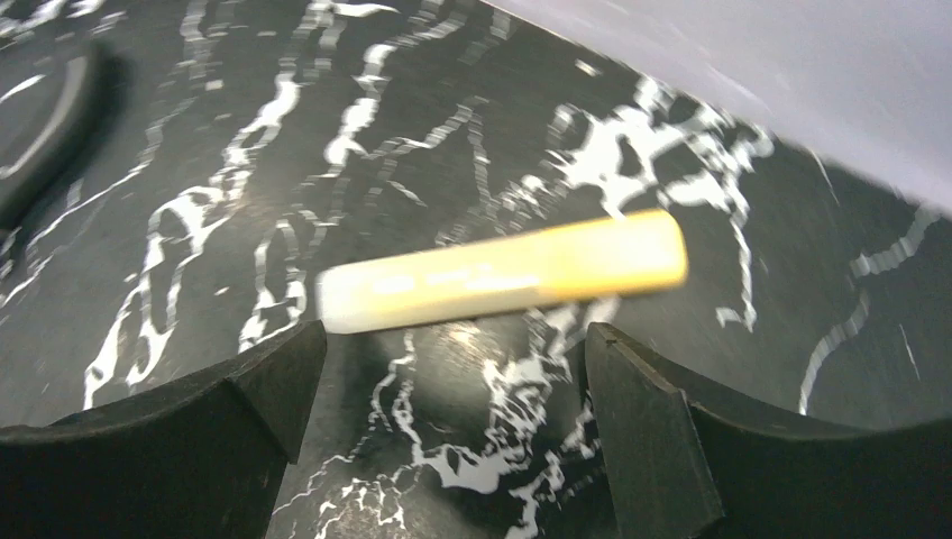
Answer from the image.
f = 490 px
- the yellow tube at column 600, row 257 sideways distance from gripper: 4.7 centimeters right
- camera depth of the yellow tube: 15.2 centimeters
